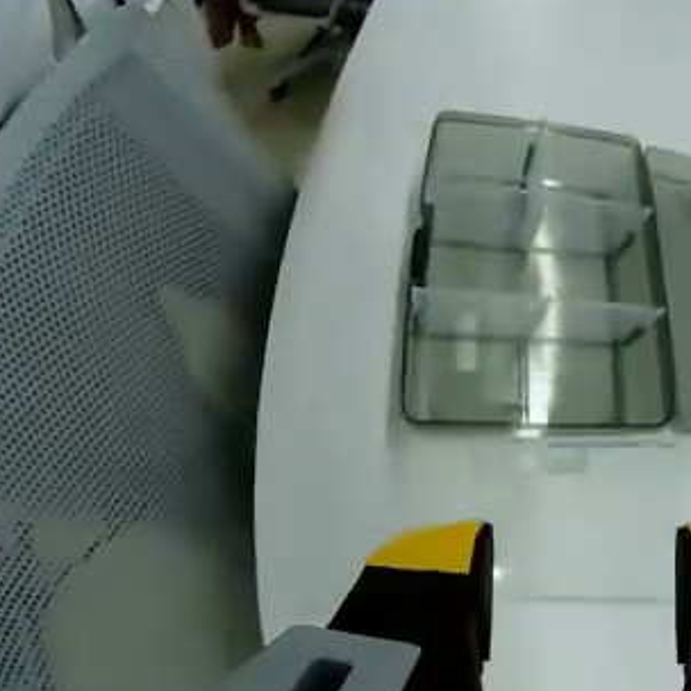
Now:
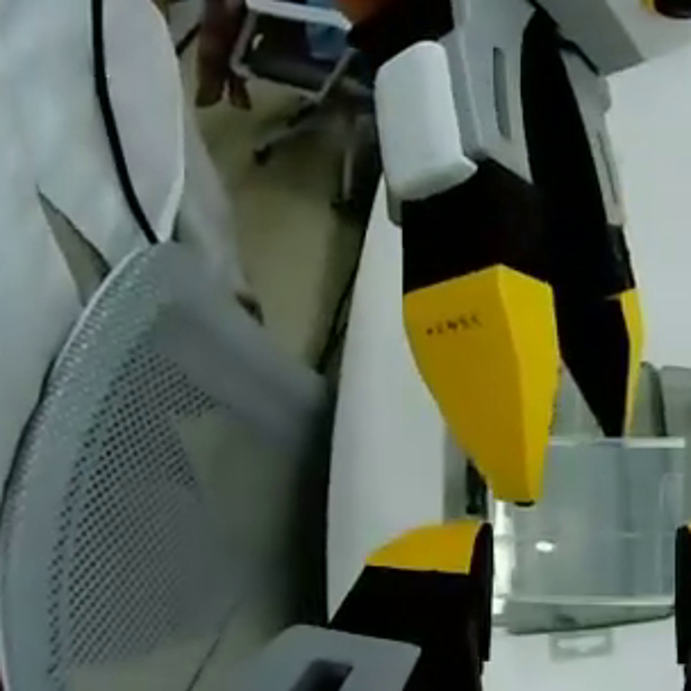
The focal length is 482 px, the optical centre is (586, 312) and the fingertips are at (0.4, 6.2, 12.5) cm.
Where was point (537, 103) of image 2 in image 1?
out of view
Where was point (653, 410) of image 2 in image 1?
[641, 191]
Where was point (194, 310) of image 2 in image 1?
[156, 69]
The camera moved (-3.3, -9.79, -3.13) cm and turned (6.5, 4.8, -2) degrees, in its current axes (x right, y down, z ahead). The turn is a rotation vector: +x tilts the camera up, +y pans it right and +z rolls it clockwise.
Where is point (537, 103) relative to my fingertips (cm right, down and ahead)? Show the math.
In image 1: out of view, so can't triangulate
Estimated depth ≈ 14.3 cm
Right of the camera ≈ -1.6 cm
Down from the camera ≈ -6.7 cm
Offset = (right, down, depth) − fingertips = (-1.6, -6.7, 14.3) − (0.4, 6.2, 12.5) = (-2.0, -12.9, 1.8) cm
Would closing now pinch that exact spot? no
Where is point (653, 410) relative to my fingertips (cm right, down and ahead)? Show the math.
In image 1: (641, 191)
Lens distortion: small
Without the rotation = (641, 191) rotated by (-6.5, -4.8, 2) degrees = (603, 250)
Disparity in y = 250 − 410 = -160 px
Pixels from centre = 250 − 312 = -62 px
Depth = (focal length × move down − pixels from centre × move ahead) ÷ disparity = (482 × (-9.79) − (-62) × (-3.13)) ÷ (-160) = (-4718.78 − 194.06) ÷ (-160) = -4912.84 ÷ (-160) = 30.7 cm
Right of the camera ≈ 4.4 cm
Down from the camera ≈ 6.4 cm
Offset = (right, down, depth) − fingertips = (4.4, 6.4, 30.7) − (0.4, 6.2, 12.5) = (4.0, 0.2, 18.2) cm
Would closing now pinch that exact spot? no
